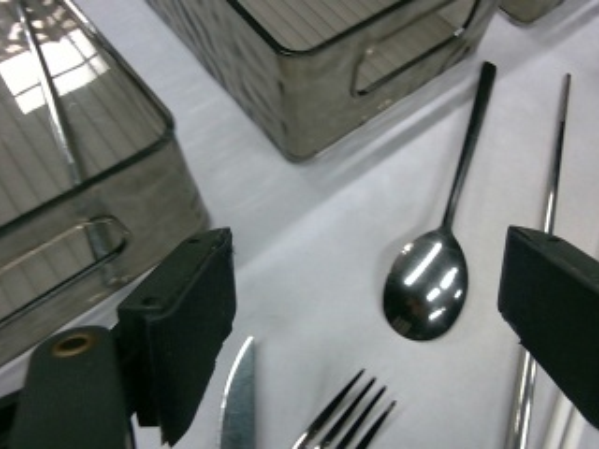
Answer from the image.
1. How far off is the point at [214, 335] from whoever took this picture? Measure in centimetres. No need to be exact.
The point at [214, 335] has a depth from the camera of 9 cm.
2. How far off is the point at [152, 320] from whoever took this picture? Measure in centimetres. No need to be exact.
The point at [152, 320] has a depth from the camera of 7 cm.
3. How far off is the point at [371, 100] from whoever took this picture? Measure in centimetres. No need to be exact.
The point at [371, 100] has a depth from the camera of 21 cm.
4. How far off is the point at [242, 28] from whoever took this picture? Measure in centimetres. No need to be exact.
The point at [242, 28] has a depth from the camera of 16 cm.
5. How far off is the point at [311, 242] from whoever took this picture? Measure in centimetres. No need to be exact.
The point at [311, 242] has a depth from the camera of 20 cm.
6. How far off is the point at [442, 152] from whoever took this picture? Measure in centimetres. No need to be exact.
The point at [442, 152] has a depth from the camera of 22 cm.
